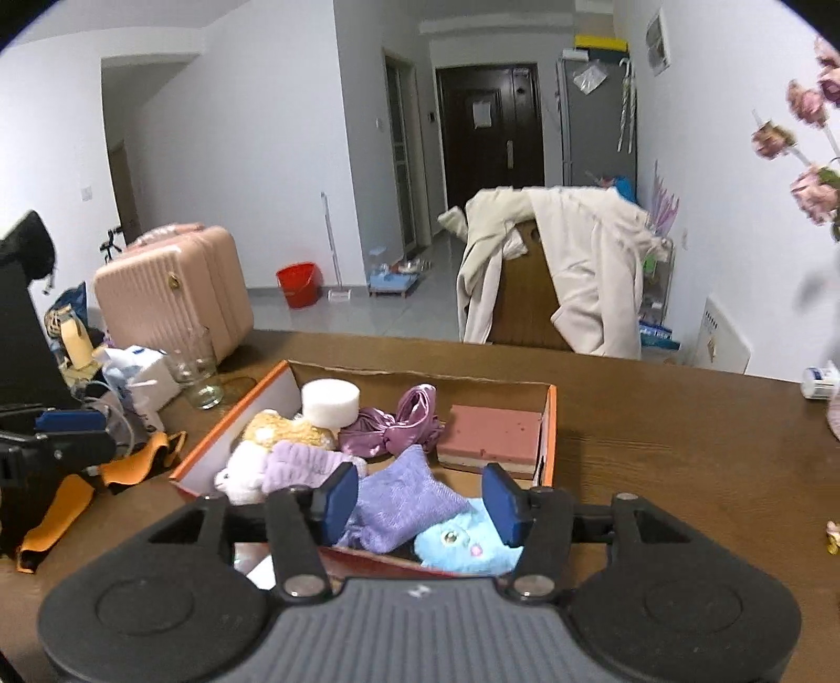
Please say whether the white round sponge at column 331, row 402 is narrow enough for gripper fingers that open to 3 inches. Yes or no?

Yes

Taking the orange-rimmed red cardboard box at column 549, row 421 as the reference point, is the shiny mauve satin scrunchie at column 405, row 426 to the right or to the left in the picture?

Left

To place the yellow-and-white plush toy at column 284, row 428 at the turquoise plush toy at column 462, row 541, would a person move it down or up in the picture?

Down

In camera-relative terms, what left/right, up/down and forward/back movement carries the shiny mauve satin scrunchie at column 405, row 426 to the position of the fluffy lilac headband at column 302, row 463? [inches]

Left by 3.7 inches, down by 1.3 inches, back by 1.2 inches

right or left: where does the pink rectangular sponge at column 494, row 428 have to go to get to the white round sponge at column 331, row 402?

Left

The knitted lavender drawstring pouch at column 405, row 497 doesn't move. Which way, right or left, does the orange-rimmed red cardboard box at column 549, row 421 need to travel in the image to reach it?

Left

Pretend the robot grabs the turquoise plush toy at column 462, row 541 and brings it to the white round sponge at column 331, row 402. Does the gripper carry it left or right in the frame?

Left

